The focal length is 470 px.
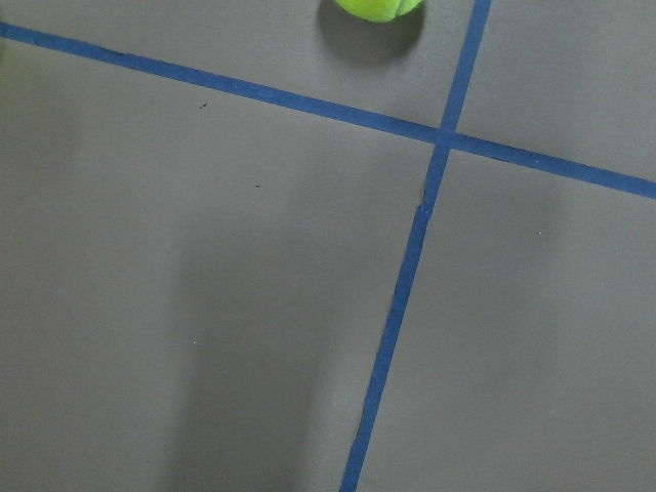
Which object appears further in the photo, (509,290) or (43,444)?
(43,444)

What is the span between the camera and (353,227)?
0.307 metres

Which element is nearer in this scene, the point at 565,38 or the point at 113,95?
the point at 565,38

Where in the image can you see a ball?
(379,9)

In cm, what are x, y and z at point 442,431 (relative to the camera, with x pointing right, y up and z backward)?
(7.2, -11.9, -30.3)

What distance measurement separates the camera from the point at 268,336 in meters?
0.311

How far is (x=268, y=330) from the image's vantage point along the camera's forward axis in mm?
311

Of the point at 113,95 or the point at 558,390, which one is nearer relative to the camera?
the point at 558,390

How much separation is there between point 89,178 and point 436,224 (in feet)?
0.765

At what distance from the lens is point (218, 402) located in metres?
0.314

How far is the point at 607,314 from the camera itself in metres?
0.295

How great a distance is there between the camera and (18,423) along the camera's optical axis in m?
0.325

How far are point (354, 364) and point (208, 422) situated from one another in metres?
0.105

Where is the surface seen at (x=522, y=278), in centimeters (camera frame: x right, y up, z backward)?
(12.2, -2.1, -29.9)

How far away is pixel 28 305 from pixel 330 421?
0.220m

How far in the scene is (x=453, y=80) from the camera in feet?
0.987

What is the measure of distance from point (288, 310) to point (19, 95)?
237 millimetres

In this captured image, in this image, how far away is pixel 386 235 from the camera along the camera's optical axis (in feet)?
1.002
